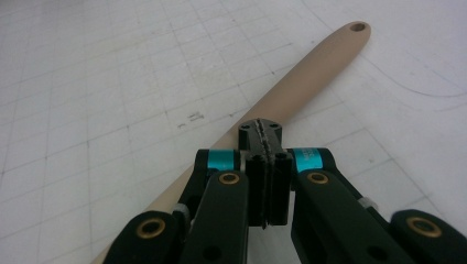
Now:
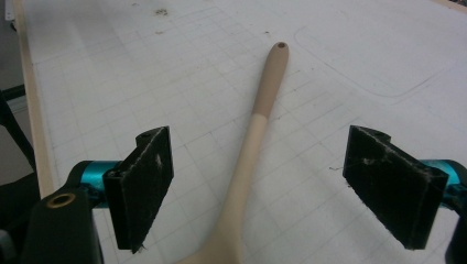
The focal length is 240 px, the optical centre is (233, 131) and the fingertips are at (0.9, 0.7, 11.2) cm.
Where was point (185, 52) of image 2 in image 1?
[148, 12]
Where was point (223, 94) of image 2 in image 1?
[169, 71]
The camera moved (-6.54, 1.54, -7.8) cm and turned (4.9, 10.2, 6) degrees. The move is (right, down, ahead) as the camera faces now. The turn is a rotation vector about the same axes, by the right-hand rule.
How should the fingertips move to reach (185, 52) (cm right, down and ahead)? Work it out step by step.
In image 1: (148, 12)
Lens distortion: small
With the camera's turn undone = (148, 12) rotated by (-4.9, -10.2, -6) degrees = (89, 40)
Shift in x = 89 - 185 = -96 px
Pixels from centre = 89 - 233 = -144 px
Depth = (focal length * move right - pixels from centre * move ahead) / shift = (240 * (-6.54) - (-144) * (-7.8)) / (-96) = (-1569.6 - 1123.2) / (-96) = -2692.8 / (-96) = 28.1 cm
Right of the camera = (x - centre x) * depth / focal length = (185 - 233) * 28.1 / 240 = -5.6 cm
Down from the camera = (y - centre y) * depth / focal length = (52 - 131) * 28.1 / 240 = -9.2 cm
From the fingertips = (right, down, depth) - fingertips = (-5.6, -9.2, 28.1) - (0.9, 0.7, 11.2) = (-6.5, -9.9, 16.9) cm
Would closing now pinch that exact spot? no
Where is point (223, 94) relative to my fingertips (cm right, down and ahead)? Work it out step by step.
In image 1: (169, 71)
Lens distortion: small
With the camera's turn undone = (169, 71) rotated by (-4.9, -10.2, -6) degrees = (117, 99)
Shift in x = 117 - 223 = -106 px
Pixels from centre = 117 - 233 = -116 px
Depth = (focal length * move right - pixels from centre * move ahead) / shift = (240 * (-6.54) - (-116) * (-7.8)) / (-106) = (-1569.6 - 904.8) / (-106) = -2474.4 / (-106) = 23.3 cm
Right of the camera = (x - centre x) * depth / focal length = (223 - 233) * 23.3 / 240 = -1.0 cm
Down from the camera = (y - centre y) * depth / focal length = (94 - 131) * 23.3 / 240 = -3.6 cm
From the fingertips = (right, down, depth) - fingertips = (-1.0, -3.6, 23.3) - (0.9, 0.7, 11.2) = (-1.9, -4.3, 12.1) cm
Would closing now pinch that exact spot? no
